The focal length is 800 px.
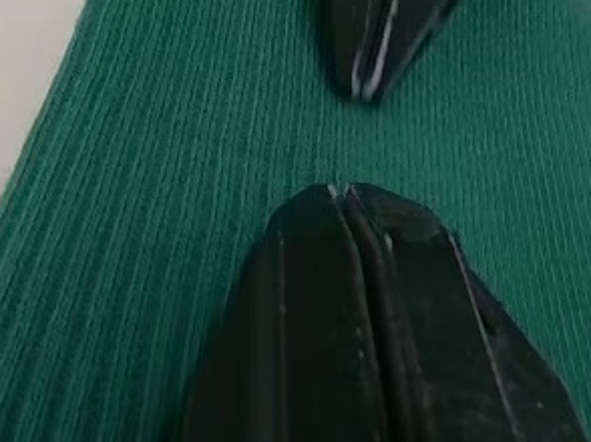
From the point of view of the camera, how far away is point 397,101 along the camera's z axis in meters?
0.109

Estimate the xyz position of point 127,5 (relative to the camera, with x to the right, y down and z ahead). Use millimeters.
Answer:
(-24, -31, 110)

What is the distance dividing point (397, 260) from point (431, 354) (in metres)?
0.010

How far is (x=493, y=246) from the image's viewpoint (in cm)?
10.4

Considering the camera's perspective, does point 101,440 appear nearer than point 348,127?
Yes

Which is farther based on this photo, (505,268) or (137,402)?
(505,268)

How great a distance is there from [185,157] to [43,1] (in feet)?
0.171

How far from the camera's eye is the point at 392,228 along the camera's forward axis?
7.6 cm

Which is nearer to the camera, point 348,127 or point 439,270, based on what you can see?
point 439,270

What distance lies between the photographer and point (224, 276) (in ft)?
0.302

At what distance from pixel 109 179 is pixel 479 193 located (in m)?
0.049

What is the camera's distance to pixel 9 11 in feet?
0.429

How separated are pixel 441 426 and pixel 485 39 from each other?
7.1 centimetres

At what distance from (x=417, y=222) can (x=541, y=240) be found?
0.112 ft

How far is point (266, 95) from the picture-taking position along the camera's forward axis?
10.7cm

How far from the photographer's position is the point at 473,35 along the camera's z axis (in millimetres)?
114

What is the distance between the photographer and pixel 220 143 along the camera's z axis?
10.3 cm

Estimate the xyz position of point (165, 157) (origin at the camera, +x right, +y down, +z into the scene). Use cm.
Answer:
(-1.6, -0.8, 9.9)

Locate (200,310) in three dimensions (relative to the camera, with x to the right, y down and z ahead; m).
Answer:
(-0.011, 0.010, 0.088)

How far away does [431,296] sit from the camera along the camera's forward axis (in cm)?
6.8
